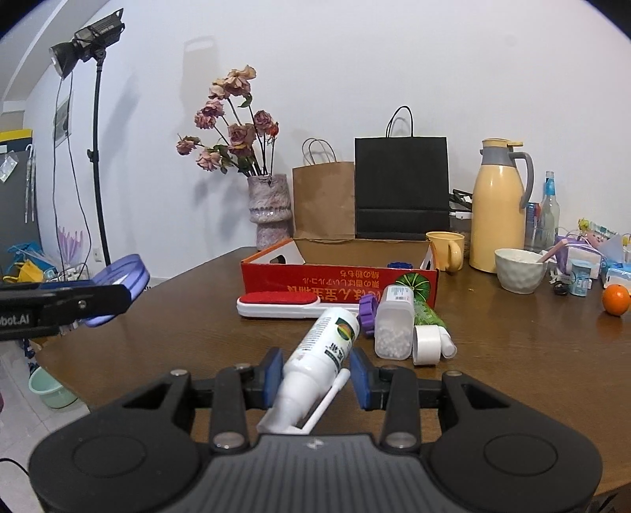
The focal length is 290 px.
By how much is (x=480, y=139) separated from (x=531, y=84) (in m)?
0.289

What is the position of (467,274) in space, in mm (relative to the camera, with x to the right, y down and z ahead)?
(336, -23, 592)

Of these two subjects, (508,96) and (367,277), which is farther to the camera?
(508,96)

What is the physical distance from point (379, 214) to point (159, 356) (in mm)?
629

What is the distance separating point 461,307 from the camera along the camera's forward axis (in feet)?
1.438

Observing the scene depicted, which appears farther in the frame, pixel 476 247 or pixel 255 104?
pixel 255 104

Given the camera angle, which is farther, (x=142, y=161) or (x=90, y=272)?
(x=90, y=272)

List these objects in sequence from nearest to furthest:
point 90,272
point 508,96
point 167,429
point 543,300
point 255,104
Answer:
point 167,429 < point 543,300 < point 508,96 < point 255,104 < point 90,272

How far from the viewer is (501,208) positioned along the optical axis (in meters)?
0.532

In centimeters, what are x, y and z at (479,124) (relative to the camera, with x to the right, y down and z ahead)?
(47.7, -47.0, 66.8)

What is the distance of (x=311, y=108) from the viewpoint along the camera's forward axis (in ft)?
2.673

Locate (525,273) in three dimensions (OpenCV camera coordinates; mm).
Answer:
(380, -21, 435)

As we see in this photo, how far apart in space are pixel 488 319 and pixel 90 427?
1.521 ft

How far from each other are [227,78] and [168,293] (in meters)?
0.532

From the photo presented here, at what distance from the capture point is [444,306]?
1.466ft

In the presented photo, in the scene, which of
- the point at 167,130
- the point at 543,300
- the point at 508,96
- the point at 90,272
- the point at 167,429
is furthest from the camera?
the point at 90,272

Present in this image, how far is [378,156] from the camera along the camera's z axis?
0.713 m

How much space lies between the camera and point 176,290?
1.998ft

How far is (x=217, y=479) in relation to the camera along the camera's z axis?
4.3 centimetres

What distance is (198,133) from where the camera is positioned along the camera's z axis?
0.963 meters

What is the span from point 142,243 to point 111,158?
0.525 m

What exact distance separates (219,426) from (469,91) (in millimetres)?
964

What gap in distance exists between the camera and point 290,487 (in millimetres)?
43
